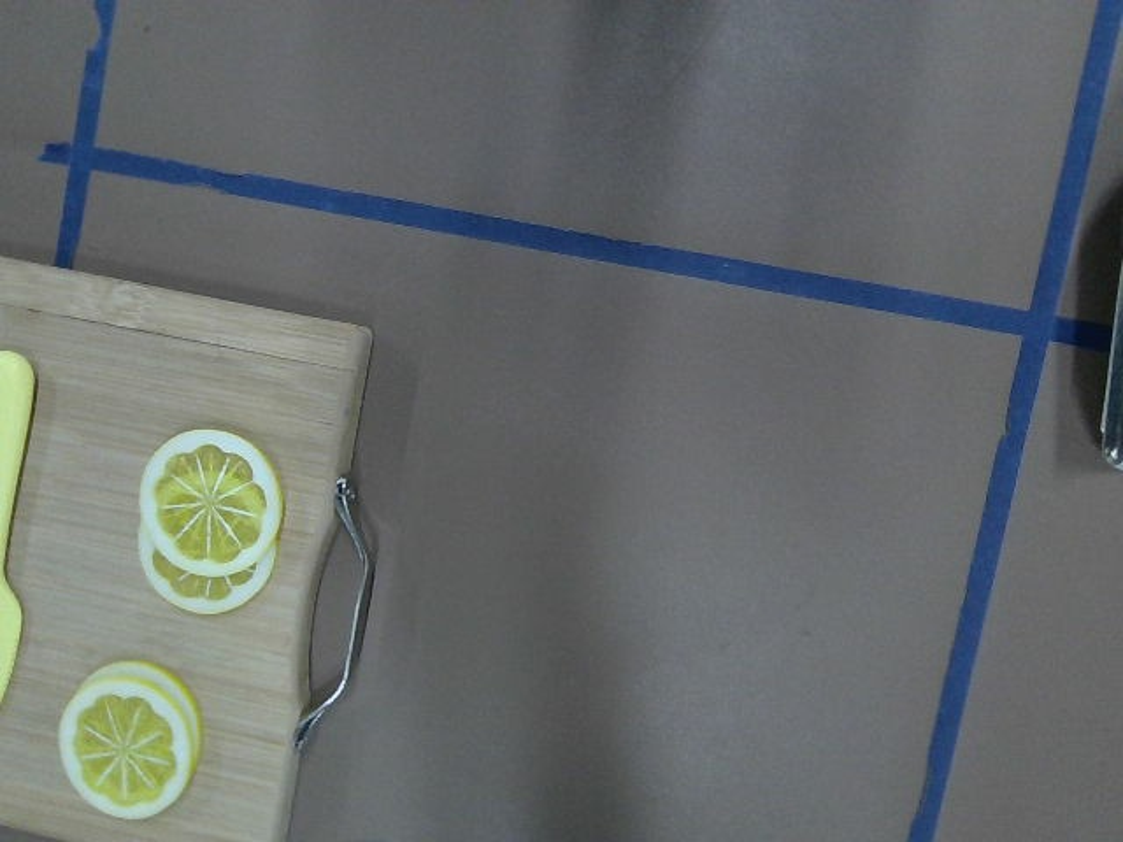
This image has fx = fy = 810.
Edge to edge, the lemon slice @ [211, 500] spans 5.9 centimetres.
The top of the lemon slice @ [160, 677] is 2.1 centimetres above the table.
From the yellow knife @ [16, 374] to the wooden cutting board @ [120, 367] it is 4.2 centimetres.
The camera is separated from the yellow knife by 33.2 centimetres.
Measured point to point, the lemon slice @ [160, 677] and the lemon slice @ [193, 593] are 3.9 centimetres apart.
